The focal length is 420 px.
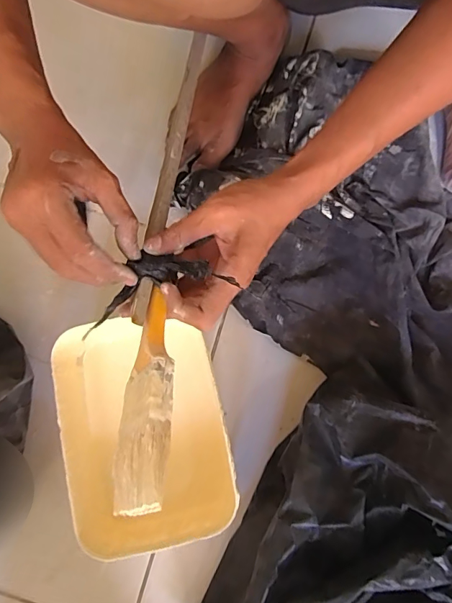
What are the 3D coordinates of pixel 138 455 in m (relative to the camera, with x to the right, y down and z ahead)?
(-0.050, 0.088, 0.242)

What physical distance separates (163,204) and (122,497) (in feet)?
0.693

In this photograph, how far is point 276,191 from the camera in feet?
1.013

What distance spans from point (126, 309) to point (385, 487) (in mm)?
253

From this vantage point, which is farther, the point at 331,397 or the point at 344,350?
the point at 344,350

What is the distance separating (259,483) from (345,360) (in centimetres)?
15.3

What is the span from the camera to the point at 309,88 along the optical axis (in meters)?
0.472

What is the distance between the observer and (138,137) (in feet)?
1.653

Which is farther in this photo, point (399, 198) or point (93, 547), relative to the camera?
point (399, 198)

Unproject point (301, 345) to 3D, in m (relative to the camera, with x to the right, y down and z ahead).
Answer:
(0.081, 0.047, 0.450)

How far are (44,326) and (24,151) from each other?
24.1 centimetres

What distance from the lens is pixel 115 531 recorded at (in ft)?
1.172

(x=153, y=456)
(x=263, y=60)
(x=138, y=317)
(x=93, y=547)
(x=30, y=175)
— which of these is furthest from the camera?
(x=263, y=60)

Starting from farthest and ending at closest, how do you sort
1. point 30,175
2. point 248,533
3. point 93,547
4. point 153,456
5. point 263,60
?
point 263,60 > point 248,533 > point 93,547 > point 30,175 > point 153,456

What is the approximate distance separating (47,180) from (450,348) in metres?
0.389

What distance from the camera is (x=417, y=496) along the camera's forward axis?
32.2 cm

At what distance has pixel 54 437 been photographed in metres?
0.449

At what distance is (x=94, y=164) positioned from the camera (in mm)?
291

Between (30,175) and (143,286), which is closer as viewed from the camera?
(30,175)

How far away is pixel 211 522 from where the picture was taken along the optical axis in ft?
1.184

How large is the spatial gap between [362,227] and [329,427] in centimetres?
20.7

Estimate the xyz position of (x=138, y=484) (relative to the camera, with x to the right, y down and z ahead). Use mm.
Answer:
(-49, 102, 236)

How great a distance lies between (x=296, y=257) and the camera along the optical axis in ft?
1.484
